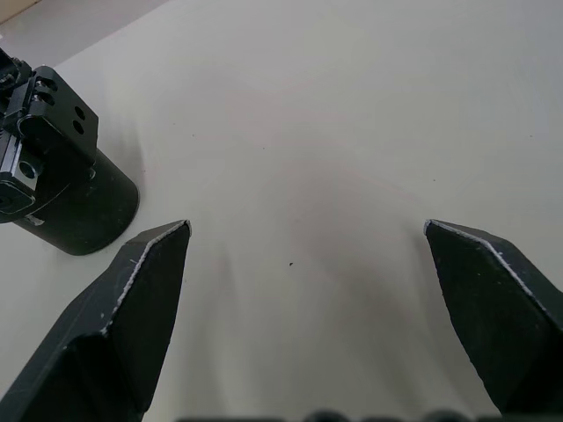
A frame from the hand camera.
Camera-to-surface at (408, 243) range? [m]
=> 0.114 m
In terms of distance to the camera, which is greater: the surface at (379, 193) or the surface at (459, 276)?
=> the surface at (379, 193)
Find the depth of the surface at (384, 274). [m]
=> 0.110 m
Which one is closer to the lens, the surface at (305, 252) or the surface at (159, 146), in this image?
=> the surface at (305, 252)
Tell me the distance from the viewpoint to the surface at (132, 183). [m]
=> 0.179 m
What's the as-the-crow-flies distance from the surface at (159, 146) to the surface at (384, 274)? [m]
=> 0.142 m
